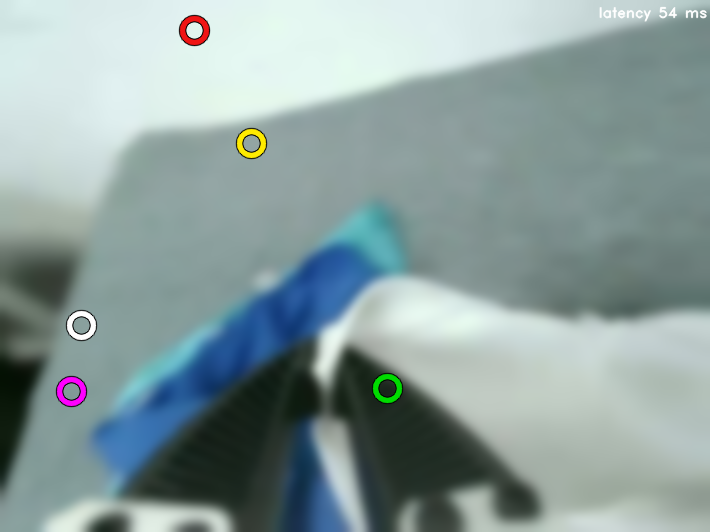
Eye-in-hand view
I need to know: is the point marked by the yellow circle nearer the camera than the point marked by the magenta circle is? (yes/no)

no

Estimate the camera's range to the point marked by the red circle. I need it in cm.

47.8 cm

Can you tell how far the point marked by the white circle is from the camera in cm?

51.6 cm

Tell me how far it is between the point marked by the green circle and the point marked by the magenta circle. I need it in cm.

47.2 cm

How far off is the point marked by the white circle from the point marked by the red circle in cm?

31.5 cm

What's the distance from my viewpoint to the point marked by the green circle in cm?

10.8 cm

